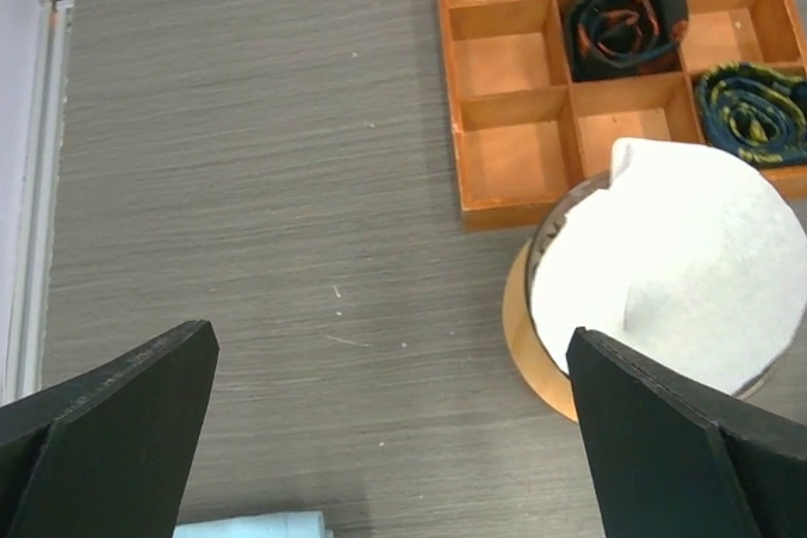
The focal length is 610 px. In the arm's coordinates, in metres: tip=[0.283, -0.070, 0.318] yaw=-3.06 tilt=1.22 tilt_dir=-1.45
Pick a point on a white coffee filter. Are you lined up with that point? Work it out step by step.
White coffee filter: at (673, 280)
Spot straight below the gripper: (434, 435)
Error right in the picture ≈ 0.105 m
Error up in the picture ≈ 0.044 m
Picture right, in the arm's axes = (cos(yaw), sin(yaw)) = (cos(-3.06), sin(-3.06)) = (-0.997, -0.082)
Picture up, in the arm's axes = (-sin(yaw), cos(yaw)) = (0.082, -0.997)
Move = error right · picture right + error up · picture up = 0.105 · (-0.997, -0.082) + 0.044 · (0.082, -0.997) = (-0.101, -0.052) m
Goal = tip + move = (0.283, -0.070) + (-0.101, -0.052) = (0.182, -0.122) m
Distance to move = √((-0.101)² + (-0.052)²) = 0.114 m
Lined up (within 0.02 m)? 0.114 ≥ 0.02, so no
